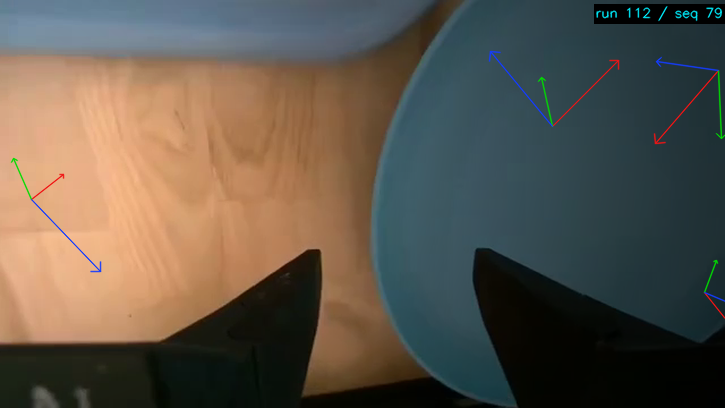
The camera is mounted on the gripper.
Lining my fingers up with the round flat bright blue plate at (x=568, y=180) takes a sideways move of 10.0 cm right.
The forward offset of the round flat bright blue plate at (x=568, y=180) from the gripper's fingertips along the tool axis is 9.7 cm.
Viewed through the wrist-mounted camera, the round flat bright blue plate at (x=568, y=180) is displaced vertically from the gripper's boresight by 0.1 cm up.
